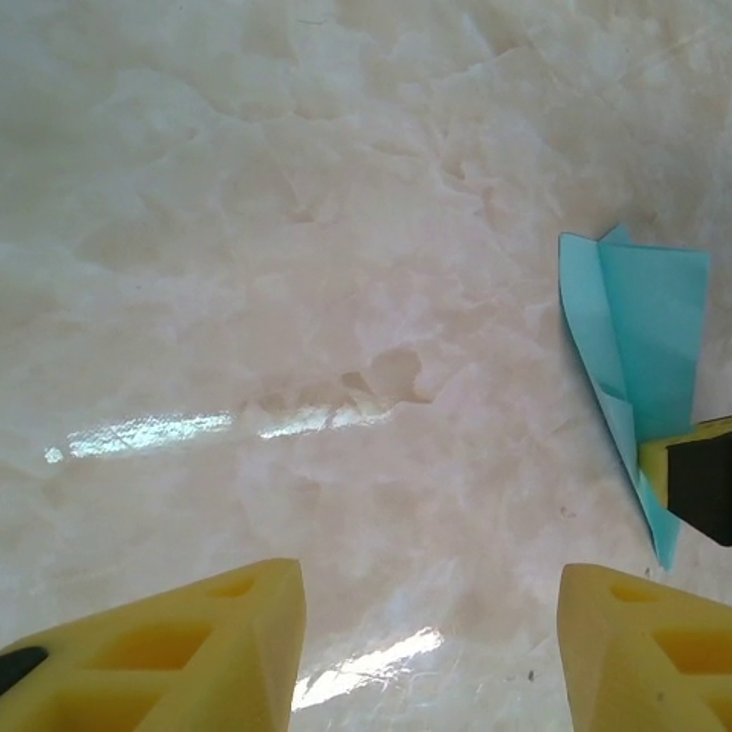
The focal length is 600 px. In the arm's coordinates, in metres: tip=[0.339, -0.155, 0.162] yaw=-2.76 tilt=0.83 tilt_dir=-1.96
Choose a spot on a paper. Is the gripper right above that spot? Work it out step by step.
Paper: at (632, 301)
Going straight down, the gripper lands at: (179, 501)
Gap right in the image ≈ 0.239 m
Gap up in the image ≈ 0.101 m
Image right, in the arm's axes = (cos(yaw), sin(yaw)) = (cos(-2.76), sin(-2.76)) = (-0.928, -0.372)
Image up, in the arm's axes = (-sin(yaw), cos(yaw)) = (0.372, -0.928)
Move = gap right × image right + gap up × image up = 0.239 × (-0.928, -0.372) + 0.101 × (0.372, -0.928) = (-0.184, -0.183) m
New position = tip + move = (0.339, -0.155) + (-0.184, -0.183) = (0.155, -0.338) m
Length of the move = √((-0.184)² + (-0.183)²) = 0.260 m
Lined up (within 0.02 m)? 0.260 ≥ 0.02, so no
